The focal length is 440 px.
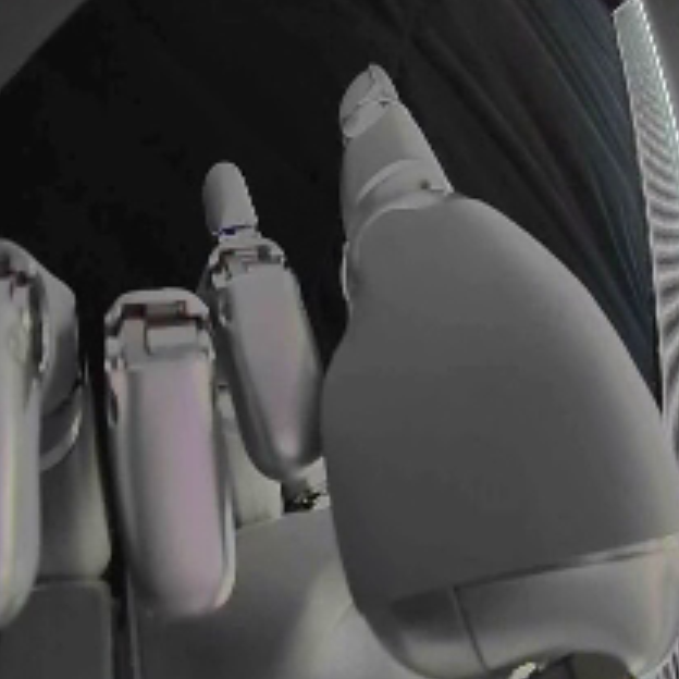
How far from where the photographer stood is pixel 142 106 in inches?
19.63

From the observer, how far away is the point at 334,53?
71.9cm

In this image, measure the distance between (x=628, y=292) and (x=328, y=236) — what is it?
1229 mm

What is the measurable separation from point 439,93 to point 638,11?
8.780 ft

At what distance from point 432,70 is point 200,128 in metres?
0.590

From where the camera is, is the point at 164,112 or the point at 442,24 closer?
the point at 164,112

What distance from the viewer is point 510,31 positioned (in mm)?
1216

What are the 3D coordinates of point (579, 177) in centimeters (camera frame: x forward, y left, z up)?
(126.4, -78.9, 40.4)

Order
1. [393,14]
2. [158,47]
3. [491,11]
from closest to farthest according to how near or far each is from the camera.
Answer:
[158,47] < [393,14] < [491,11]

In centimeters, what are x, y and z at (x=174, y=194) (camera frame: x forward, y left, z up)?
(50.8, 20.5, 14.0)

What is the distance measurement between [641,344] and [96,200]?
1.570 m

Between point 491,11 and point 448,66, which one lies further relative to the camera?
point 491,11

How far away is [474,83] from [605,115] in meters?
1.094

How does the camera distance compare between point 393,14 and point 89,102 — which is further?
point 393,14

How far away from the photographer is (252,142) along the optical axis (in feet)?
1.935

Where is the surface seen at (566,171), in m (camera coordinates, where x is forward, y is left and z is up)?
(1.207, -0.708, 0.401)

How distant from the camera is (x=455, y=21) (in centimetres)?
100.6

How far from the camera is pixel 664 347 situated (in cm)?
137.8

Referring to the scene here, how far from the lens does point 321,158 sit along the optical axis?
0.657 m

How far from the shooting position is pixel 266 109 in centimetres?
61.2

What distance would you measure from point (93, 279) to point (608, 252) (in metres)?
1.448

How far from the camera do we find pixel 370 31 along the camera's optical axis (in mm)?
795

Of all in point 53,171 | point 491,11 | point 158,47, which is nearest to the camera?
point 53,171
